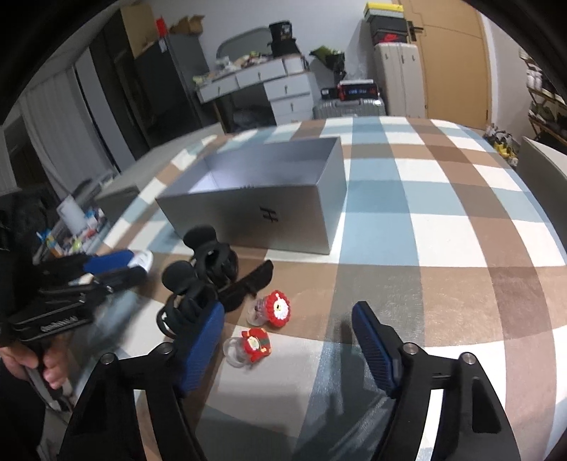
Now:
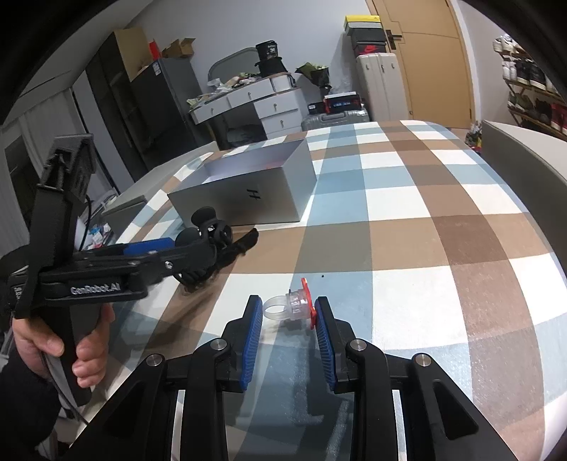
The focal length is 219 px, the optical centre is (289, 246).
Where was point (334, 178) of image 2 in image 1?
[368, 190]
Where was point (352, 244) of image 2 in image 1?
[400, 303]
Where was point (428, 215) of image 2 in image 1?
[484, 265]
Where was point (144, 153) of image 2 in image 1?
[147, 132]
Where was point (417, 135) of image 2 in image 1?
[454, 141]
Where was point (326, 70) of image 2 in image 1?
[342, 55]
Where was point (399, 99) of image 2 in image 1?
[417, 93]
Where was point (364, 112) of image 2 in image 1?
[380, 102]
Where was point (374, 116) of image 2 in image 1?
[389, 108]
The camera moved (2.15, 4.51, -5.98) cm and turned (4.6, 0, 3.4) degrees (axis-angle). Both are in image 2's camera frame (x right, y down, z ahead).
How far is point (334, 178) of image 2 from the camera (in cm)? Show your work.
Match in image 1: (368, 190)
Lens distortion: too large to triangulate
Estimated depth ≈ 28.7 cm
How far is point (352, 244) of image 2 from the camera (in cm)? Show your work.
Match in image 1: (400, 303)
Lens distortion: too large to triangulate
Estimated depth ≈ 18.5 cm
